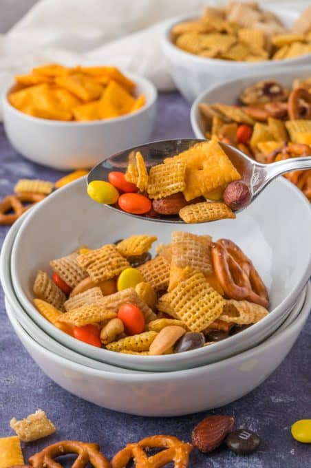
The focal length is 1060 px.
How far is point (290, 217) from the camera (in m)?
0.625
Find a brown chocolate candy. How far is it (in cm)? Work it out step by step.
Pixel: (243, 441)
Edge pixels: (226, 441), (259, 442)
Size in pixels = √((259 − 226)² + (442 − 441)²) = 33 px
Real size ≈ 1.7 cm
Depth = focal length × real size ÷ size in pixels = 1060 × 1.7 ÷ 33 = 54.6 cm
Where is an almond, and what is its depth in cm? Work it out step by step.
Pixel: (211, 432)
Edge pixels: (194, 446), (232, 416)
Size in pixels = √((232 − 194)² + (446 − 416)²) = 48 px
Real size ≈ 2.4 cm
Depth = focal length × real size ÷ size in pixels = 1060 × 2.4 ÷ 48 = 53.0 cm
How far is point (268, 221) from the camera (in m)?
0.646
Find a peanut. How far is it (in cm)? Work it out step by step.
Pixel: (91, 283)
Edge pixels: (73, 288), (115, 285)
Size in pixels = √((115 − 73)² + (288 − 285)²) = 42 px
Real size ≈ 2.3 cm
Depth = focal length × real size ÷ size in pixels = 1060 × 2.3 ÷ 42 = 58.0 cm
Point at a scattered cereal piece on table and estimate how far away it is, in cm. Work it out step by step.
Pixel: (33, 427)
Edge pixels: (12, 429), (54, 424)
Size in pixels = √((54 − 12)² + (429 − 424)²) = 42 px
Real size ≈ 2.1 cm
Depth = focal length × real size ÷ size in pixels = 1060 × 2.1 ÷ 42 = 53.0 cm
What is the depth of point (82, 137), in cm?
79.5
